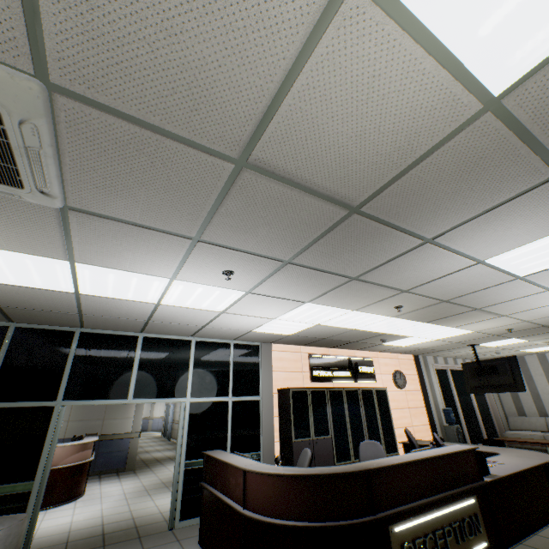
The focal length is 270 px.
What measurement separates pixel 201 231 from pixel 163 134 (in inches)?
38.2

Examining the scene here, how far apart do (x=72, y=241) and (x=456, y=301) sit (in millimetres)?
5229

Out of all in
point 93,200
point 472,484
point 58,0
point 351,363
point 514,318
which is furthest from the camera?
point 351,363

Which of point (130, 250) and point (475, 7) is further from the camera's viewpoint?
point (130, 250)

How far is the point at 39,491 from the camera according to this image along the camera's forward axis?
4.14 metres

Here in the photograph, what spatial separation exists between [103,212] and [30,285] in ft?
6.88

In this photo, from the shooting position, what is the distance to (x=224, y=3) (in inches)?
41.3

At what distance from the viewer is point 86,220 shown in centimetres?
222

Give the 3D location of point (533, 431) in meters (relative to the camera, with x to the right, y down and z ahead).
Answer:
(9.67, 5.85, 10.27)

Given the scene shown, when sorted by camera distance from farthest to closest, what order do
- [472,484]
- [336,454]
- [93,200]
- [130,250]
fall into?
[336,454]
[472,484]
[130,250]
[93,200]

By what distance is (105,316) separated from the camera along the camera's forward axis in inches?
178

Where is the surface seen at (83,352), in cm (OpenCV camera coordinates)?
(-351, 144, 505)

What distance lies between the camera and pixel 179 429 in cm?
533

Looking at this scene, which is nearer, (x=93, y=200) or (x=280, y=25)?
(x=280, y=25)

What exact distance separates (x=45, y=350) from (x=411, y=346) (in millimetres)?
8727

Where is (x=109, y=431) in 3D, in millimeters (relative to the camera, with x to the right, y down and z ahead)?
(-5668, 5373, 9422)

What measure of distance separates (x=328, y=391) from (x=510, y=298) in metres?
4.20

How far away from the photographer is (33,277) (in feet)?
10.3

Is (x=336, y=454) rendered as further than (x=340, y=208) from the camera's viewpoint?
Yes

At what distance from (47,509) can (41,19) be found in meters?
8.64

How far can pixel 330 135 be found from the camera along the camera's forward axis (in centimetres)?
159

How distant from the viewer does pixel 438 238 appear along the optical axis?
265 centimetres

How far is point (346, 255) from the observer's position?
114 inches
